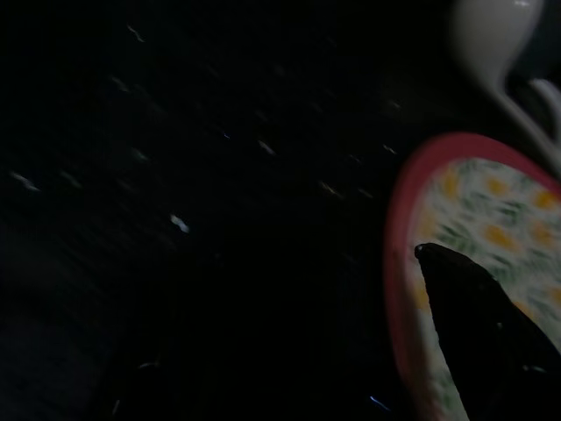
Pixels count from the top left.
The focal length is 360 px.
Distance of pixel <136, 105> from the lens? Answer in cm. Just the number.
12.3
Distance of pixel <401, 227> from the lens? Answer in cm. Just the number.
14.5
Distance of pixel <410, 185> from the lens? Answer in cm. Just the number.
14.9
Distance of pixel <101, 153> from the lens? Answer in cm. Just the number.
11.1
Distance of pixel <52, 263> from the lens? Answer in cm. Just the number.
9.5
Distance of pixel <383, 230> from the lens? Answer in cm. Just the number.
16.6
